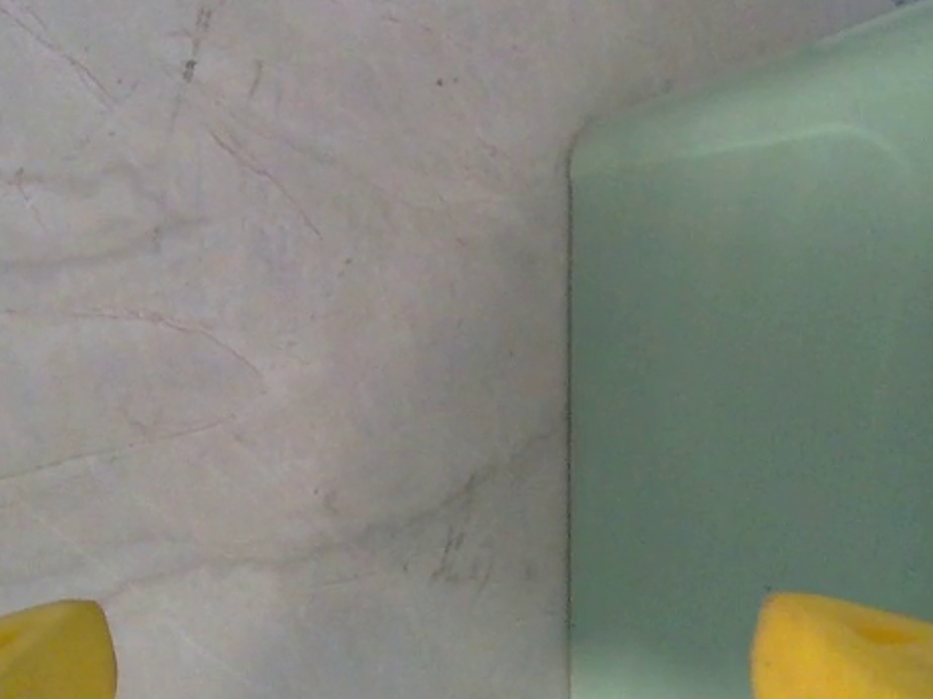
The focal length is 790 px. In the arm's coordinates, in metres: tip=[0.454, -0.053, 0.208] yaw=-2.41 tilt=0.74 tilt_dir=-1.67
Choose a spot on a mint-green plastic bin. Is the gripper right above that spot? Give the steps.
Mint-green plastic bin: at (823, 407)
Spot straight below the gripper: (97, 462)
Error right in the picture ~ 0.177 m
Error up in the picture ~ 0.016 m
Picture right, in the arm's axes = (cos(yaw), sin(yaw)) = (cos(-2.41), sin(-2.41)) = (-0.744, -0.668)
Picture up, in the arm's axes = (-sin(yaw), cos(yaw)) = (0.668, -0.744)
Move = error right * picture right + error up * picture up = 0.177 * (-0.744, -0.668) + 0.016 * (0.668, -0.744) = (-0.121, -0.130) m
Target = tip + move = (0.454, -0.053) + (-0.121, -0.130) = (0.333, -0.183) m
Distance to move = sqrt((-0.121)**2 + (-0.130)**2) = 0.178 m
Lined up (within 0.02 m)? 0.178 >= 0.02, so no
